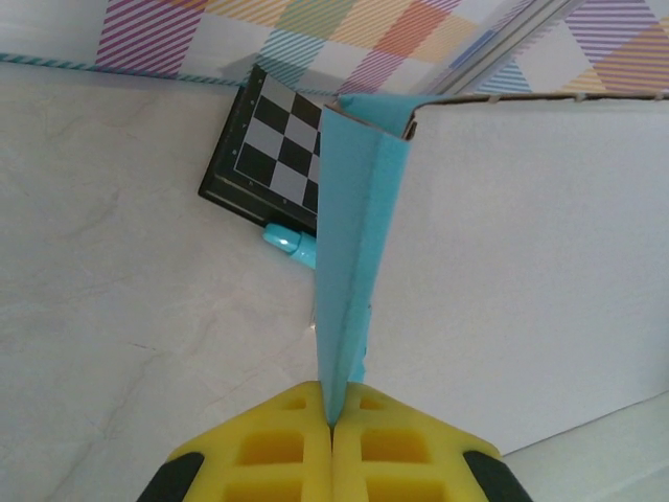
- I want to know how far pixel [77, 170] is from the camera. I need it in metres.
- Approximately 0.353 metres
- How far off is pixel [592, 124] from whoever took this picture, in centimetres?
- Approximately 9.6 centimetres
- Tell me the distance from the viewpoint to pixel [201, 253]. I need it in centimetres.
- Approximately 39.3 centimetres
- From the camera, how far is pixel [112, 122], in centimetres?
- Approximately 39.1 centimetres
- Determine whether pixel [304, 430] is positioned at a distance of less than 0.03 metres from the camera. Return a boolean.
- False
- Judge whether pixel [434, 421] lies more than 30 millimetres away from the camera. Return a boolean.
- True
